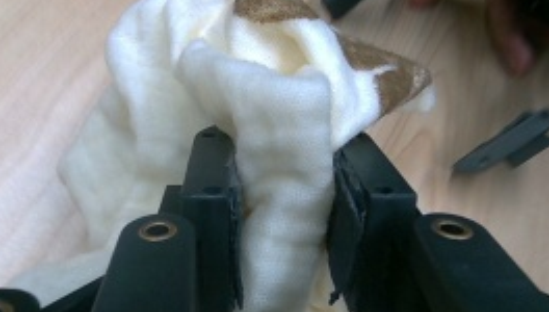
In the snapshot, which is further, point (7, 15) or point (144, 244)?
point (7, 15)

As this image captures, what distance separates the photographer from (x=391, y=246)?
0.269 ft

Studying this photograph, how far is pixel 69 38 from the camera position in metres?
0.186

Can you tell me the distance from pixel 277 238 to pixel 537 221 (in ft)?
0.508

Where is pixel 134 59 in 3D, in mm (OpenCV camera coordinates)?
(-37, -25, 117)

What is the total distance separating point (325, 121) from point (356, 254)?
0.027m

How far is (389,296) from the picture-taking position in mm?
84

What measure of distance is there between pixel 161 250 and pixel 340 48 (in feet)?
0.202

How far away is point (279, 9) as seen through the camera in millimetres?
105

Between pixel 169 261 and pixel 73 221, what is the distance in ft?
0.325

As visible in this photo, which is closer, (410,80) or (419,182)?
(410,80)

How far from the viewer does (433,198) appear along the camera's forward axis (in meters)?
0.192

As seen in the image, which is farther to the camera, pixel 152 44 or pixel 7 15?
pixel 7 15

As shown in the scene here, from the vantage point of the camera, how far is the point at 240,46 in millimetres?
105

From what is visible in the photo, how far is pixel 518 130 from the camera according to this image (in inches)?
6.86

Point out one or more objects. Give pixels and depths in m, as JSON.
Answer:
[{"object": "cream cloth", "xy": [263, 94], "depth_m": 0.091}]

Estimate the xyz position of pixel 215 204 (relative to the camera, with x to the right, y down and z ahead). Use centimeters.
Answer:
(-1.1, 0.9, 8.0)

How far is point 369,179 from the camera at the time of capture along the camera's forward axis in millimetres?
85
